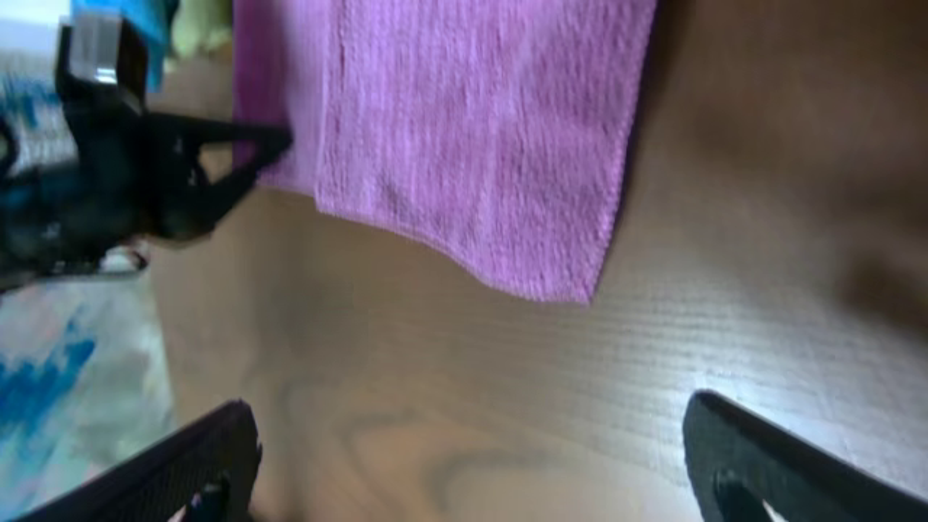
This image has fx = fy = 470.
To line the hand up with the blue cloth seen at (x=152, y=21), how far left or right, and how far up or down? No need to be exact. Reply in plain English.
238 millimetres to the left and 89 millimetres up, roughly.
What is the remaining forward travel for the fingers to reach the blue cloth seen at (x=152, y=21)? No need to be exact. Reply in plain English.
The blue cloth seen at (x=152, y=21): 327 millimetres.
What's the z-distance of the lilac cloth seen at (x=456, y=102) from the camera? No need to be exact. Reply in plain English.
The camera is 189 millimetres from the lilac cloth seen at (x=456, y=102).
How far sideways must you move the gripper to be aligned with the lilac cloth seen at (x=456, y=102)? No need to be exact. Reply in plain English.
That's 2 millimetres to the left.
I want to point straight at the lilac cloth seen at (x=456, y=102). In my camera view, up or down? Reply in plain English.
Needs to go up.
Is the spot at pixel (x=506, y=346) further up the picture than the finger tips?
Yes.
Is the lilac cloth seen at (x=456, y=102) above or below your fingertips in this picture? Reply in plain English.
The lilac cloth seen at (x=456, y=102) appears above the fingertips in the picture.
